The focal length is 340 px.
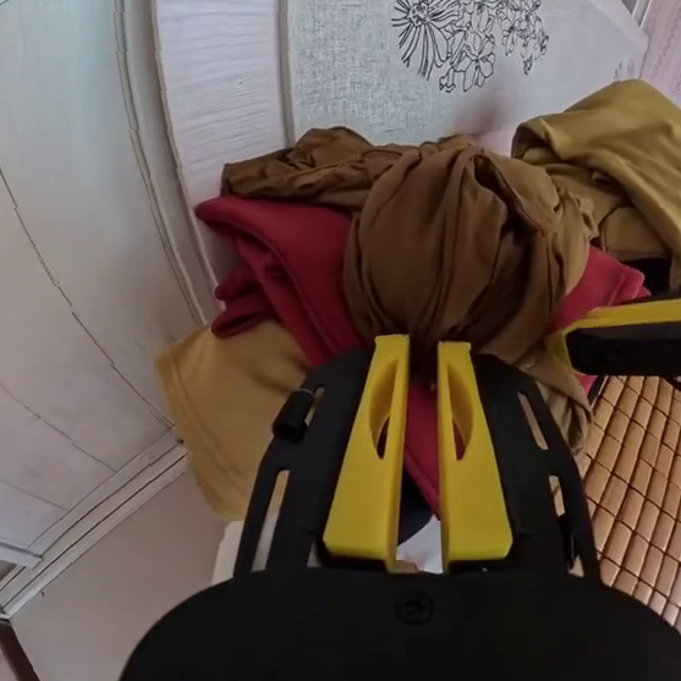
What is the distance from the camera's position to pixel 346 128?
0.36 meters

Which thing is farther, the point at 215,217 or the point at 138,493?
the point at 138,493

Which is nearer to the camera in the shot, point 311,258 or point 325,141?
point 311,258

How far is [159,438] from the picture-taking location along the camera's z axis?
832mm

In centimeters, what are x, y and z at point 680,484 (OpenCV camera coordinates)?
(39.0, 18.1, 25.2)

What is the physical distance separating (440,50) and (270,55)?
0.835 ft

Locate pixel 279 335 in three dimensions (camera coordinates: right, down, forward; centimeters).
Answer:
(-4.8, -0.4, 27.2)

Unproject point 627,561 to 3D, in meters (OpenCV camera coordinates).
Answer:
(0.268, 0.229, 0.217)

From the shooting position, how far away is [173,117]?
271mm

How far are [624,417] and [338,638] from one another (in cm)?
44.6

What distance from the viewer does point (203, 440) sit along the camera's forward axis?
0.812 feet

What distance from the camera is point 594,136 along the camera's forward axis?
317mm

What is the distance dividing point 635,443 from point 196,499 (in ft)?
3.44

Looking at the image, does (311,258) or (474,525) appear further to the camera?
(311,258)

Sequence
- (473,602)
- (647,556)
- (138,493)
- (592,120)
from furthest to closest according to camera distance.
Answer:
(138,493) → (592,120) → (647,556) → (473,602)

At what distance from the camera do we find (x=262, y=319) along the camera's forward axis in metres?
0.29

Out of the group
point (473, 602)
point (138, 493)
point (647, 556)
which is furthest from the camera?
point (138, 493)

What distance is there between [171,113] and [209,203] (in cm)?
9.6

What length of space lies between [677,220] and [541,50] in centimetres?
53.2

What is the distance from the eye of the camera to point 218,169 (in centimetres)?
33.1

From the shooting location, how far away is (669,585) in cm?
18.8

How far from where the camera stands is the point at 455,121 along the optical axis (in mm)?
468

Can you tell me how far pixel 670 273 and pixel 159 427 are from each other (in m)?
1.02
